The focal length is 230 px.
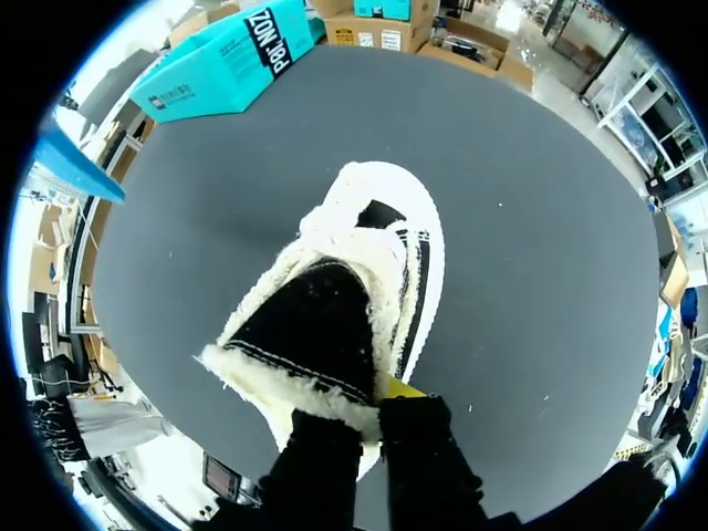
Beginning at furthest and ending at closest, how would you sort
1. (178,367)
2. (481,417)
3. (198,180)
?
(198,180)
(178,367)
(481,417)

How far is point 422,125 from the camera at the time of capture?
221 millimetres

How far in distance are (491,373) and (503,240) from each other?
12.9 cm

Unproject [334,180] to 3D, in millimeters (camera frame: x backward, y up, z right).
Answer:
(-216, 102, -35)

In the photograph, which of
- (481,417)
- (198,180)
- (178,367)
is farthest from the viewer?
(198,180)

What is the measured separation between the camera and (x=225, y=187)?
0.225m

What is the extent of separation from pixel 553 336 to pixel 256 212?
0.342 m

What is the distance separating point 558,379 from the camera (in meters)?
0.177

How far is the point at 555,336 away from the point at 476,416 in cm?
12.0

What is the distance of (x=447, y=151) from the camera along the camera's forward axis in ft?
0.706

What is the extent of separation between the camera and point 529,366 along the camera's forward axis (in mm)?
182

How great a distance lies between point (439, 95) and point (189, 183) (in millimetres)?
367

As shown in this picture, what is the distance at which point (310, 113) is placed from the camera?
9.15 inches

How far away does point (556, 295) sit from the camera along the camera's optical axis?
18.9 cm

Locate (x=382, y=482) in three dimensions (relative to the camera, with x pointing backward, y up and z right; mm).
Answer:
(-175, -208, 13)

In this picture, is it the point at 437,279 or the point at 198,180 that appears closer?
the point at 437,279

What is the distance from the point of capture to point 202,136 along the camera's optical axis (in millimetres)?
245

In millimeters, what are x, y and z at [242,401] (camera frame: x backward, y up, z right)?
(-194, -124, -132)

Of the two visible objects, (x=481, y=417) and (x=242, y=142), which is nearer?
(x=481, y=417)

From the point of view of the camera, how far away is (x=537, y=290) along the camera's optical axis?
191 millimetres

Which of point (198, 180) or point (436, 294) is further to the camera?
point (198, 180)

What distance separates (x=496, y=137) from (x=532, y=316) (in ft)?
0.712

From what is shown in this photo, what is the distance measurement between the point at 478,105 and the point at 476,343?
30.7 cm
